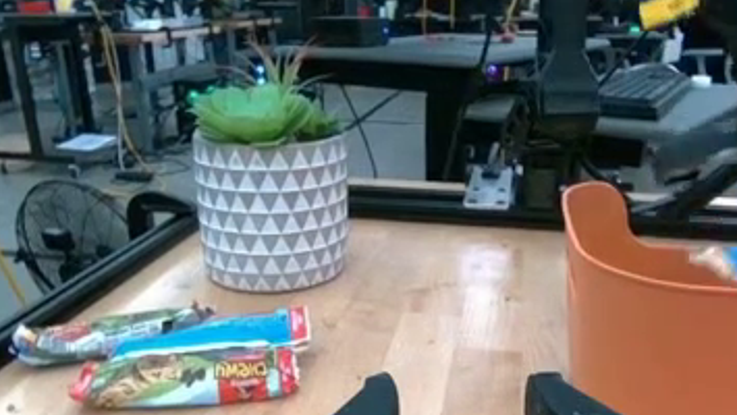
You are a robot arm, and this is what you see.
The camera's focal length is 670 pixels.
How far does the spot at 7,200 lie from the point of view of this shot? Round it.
Around 336 cm
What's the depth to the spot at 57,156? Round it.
Around 364 cm
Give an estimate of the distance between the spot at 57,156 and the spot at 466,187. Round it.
Around 334 cm
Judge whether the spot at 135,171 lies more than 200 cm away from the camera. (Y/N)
Y
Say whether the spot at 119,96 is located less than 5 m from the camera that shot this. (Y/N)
Y
